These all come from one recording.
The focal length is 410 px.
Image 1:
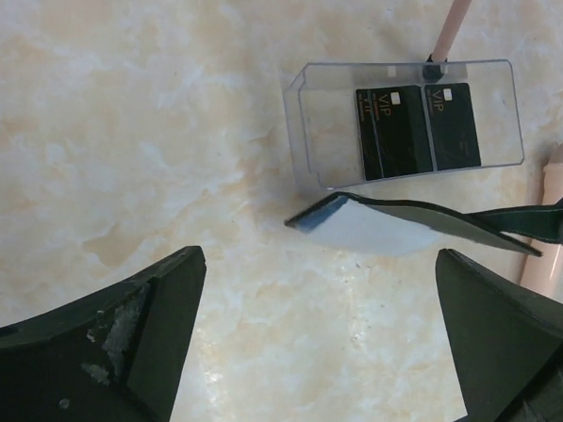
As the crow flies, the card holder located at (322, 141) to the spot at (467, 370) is 27.4 centimeters.
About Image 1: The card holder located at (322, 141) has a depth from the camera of 36.4 centimeters.
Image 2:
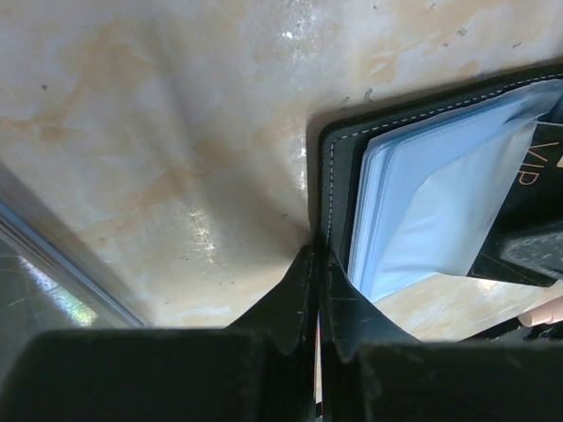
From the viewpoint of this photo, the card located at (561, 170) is 13.6 centimeters away.
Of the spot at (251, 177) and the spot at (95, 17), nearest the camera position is the spot at (95, 17).
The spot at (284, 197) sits 12.3 centimeters from the camera.
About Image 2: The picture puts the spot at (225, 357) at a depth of 3.3 centimeters.
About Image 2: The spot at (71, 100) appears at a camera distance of 8.2 centimeters.
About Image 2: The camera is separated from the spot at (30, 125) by 8.3 centimeters.
